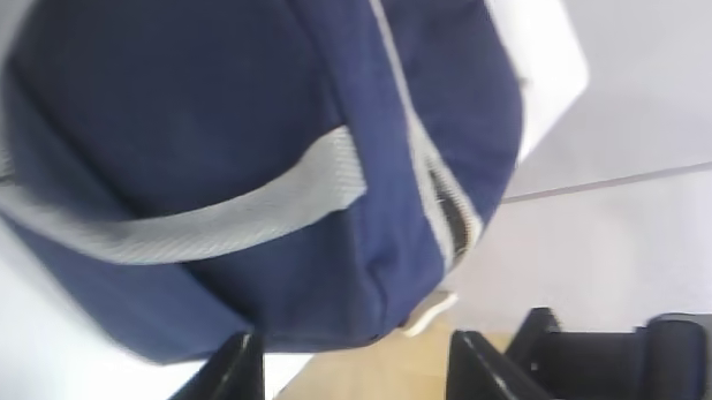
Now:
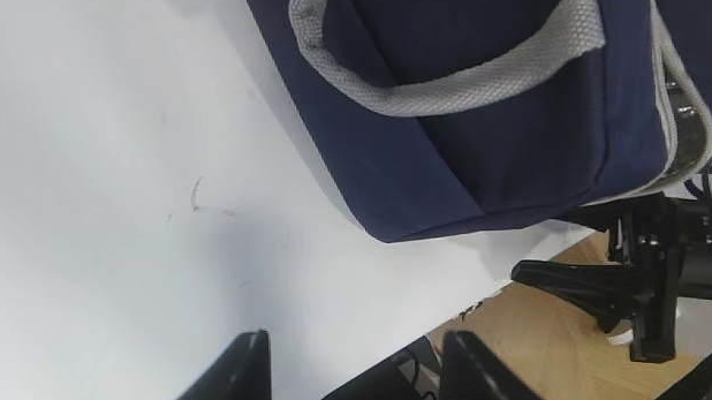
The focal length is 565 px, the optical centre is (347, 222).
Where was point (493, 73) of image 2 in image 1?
[250, 213]
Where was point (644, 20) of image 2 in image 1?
[404, 150]
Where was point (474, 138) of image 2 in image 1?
[240, 270]
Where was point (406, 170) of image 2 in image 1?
[164, 302]
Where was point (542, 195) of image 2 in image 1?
[325, 332]
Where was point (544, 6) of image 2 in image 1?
[296, 143]
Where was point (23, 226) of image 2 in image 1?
out of view
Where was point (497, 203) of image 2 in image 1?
[278, 335]
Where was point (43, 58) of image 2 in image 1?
out of view
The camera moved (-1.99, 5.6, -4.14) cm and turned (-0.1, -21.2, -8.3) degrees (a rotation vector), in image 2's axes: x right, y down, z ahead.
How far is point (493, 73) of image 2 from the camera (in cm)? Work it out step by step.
Same point in image 1: (250, 213)
Lens distortion: small
Without the rotation = (250, 213) rotated by (0.1, 21.2, 8.3) degrees = (463, 213)
Parallax in y = 213 - 73 = 140 px
Pixels from centre = 213 - 222 = -9 px
Depth = (focal length * move down - pixels from centre * move ahead) / parallax = (565 * 5.6 - (-9) * (-4.14)) / 140 = (3164 - 37.26) / 140 = 3126.74 / 140 = 22.3 cm
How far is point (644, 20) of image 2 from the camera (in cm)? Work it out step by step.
Same point in image 1: (404, 150)
Lens distortion: small
Without the rotation = (404, 150) rotated by (0.1, 21.2, 8.3) degrees = (645, 167)
Parallax in y = 167 - 20 = 147 px
Pixels from centre = 167 - 222 = -55 px
Depth = (focal length * move down - pixels from centre * move ahead) / parallax = (565 * 5.6 - (-55) * (-4.14)) / 147 = (3164 - 227.7) / 147 = 2936.3 / 147 = 20.0 cm
